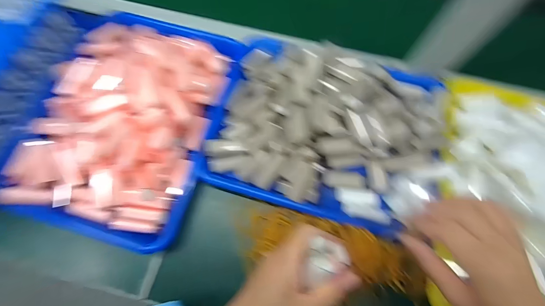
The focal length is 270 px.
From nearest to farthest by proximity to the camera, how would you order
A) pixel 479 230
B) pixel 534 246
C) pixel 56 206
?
pixel 479 230
pixel 534 246
pixel 56 206

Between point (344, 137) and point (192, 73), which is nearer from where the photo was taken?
point (344, 137)

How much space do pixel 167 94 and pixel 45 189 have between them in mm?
203

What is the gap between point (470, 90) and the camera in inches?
15.29

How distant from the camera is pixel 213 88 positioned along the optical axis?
0.39 m

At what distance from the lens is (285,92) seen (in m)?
0.36

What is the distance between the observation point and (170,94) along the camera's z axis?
1.148 feet

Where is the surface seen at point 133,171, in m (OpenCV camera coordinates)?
(-0.177, 0.023, 0.337)

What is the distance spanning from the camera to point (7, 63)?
361 mm

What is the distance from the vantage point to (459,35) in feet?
1.15

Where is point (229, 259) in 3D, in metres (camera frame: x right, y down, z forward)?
(-0.059, 0.147, 0.368)

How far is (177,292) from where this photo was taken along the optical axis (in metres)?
0.34

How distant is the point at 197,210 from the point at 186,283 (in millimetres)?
94

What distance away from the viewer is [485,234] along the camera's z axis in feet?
0.73

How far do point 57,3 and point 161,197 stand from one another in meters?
0.32

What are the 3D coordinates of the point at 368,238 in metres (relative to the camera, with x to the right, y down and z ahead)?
(0.116, 0.103, 0.319)

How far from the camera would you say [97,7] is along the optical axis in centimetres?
42.7

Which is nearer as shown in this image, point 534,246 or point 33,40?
point 534,246

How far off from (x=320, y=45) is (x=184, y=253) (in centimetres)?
35.5

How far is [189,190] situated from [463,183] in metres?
0.35

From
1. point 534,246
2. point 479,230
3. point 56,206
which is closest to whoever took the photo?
point 479,230

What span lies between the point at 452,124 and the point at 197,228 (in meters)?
0.38
